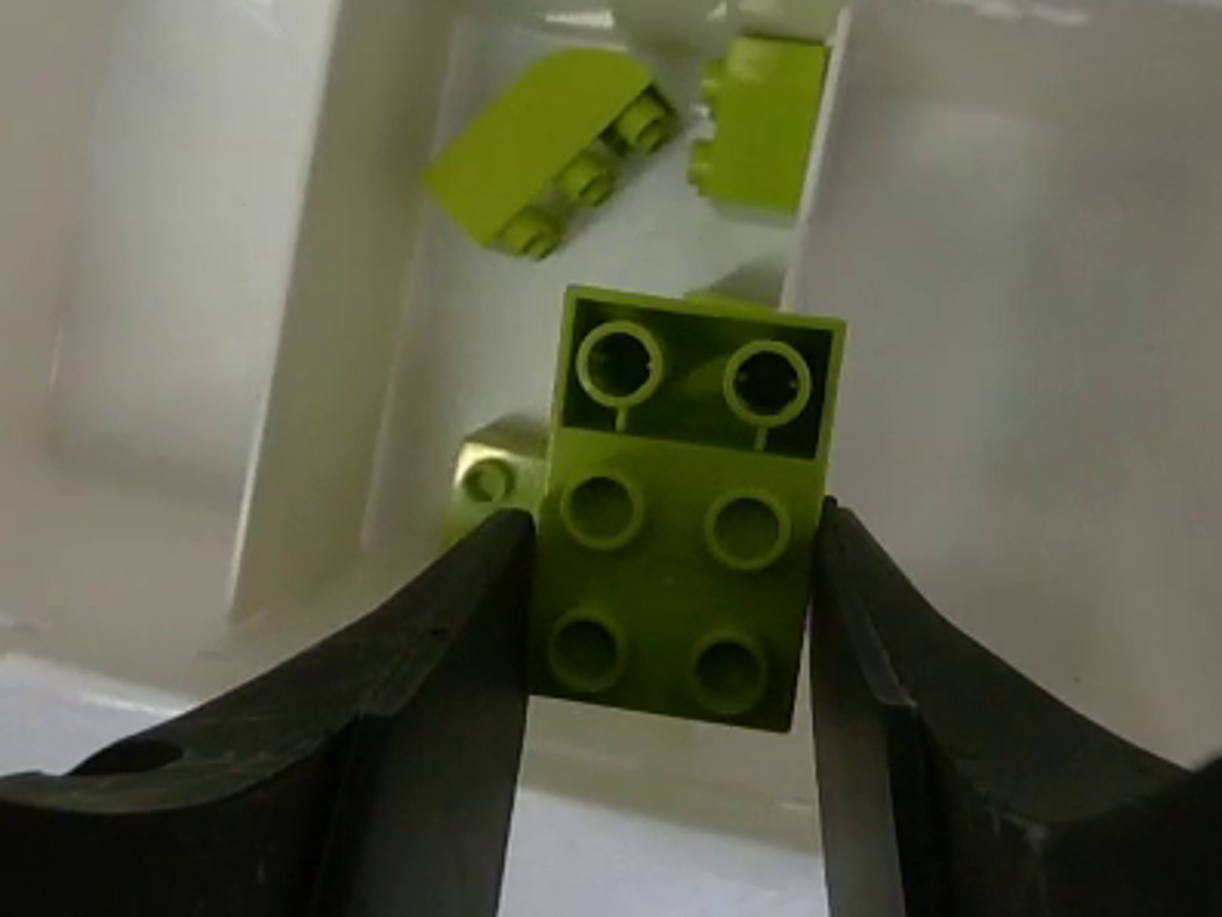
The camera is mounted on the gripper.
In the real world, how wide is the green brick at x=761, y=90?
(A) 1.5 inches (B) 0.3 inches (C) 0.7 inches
(C) 0.7 inches
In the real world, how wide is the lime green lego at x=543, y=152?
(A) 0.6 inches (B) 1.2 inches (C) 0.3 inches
(B) 1.2 inches
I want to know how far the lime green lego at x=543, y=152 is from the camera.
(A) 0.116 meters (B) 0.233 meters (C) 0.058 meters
(B) 0.233 meters
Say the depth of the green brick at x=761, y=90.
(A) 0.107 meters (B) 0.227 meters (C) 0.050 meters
(B) 0.227 meters
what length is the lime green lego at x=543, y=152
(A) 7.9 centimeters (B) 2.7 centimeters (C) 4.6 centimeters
(C) 4.6 centimeters
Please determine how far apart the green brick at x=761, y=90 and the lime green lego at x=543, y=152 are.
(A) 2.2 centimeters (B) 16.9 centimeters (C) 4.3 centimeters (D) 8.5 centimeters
(C) 4.3 centimeters
